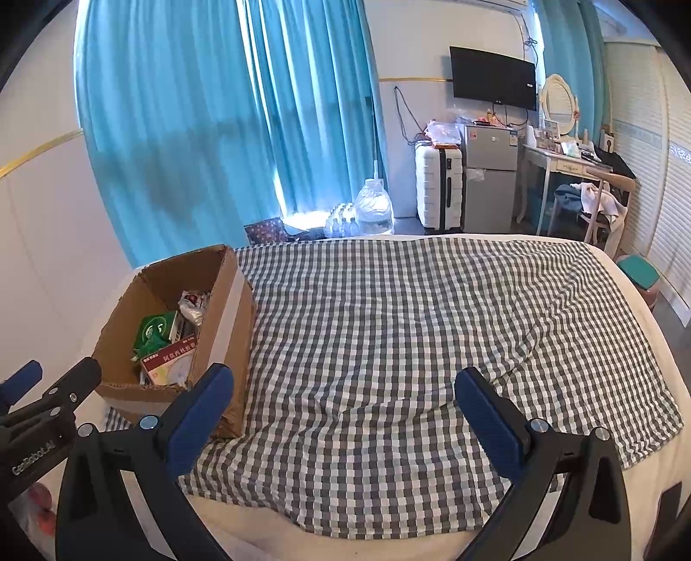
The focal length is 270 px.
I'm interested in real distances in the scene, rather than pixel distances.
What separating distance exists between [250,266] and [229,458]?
41.7 cm

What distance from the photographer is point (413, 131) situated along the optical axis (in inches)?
64.77

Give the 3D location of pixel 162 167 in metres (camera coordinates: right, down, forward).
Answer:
(-0.748, -0.503, 0.821)

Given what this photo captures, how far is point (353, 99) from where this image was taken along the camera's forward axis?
1590 millimetres

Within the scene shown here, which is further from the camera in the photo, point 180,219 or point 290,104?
point 290,104

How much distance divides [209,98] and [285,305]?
1.440 metres

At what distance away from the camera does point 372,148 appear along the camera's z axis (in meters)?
1.815

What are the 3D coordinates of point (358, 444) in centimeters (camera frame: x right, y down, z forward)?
(1.7, 18.1, 27.7)

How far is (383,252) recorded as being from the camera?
1.766ft

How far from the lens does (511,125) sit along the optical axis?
142.0 cm

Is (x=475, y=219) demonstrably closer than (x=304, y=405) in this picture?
No

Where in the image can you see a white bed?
(656,344)

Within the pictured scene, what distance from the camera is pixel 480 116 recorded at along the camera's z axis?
1.446 m

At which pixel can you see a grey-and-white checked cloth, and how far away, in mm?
(389,345), 383 mm

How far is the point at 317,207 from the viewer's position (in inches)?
85.92

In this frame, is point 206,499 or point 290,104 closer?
point 206,499

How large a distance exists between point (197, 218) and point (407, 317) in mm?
1095

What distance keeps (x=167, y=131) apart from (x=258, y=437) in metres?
1.200

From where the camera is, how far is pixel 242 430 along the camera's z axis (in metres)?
0.302
